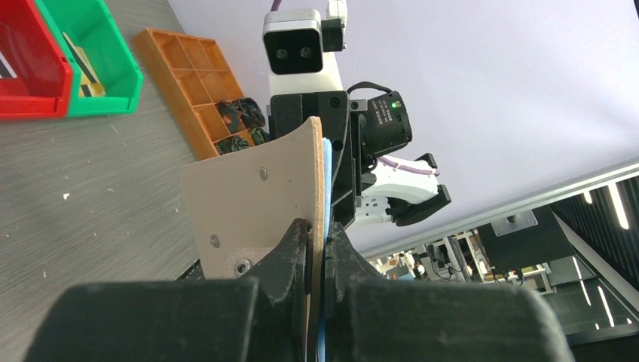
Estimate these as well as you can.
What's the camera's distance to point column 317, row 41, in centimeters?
Point column 317, row 41 sits about 23.1 cm away.

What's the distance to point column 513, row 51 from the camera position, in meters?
About 0.739 m.

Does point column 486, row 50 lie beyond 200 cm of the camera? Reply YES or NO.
NO

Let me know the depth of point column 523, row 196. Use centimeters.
Approximately 82.6 cm.

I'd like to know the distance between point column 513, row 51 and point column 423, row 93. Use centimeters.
Roughly 21.5 cm in a straight line.

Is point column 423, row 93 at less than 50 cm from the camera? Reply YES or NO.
NO

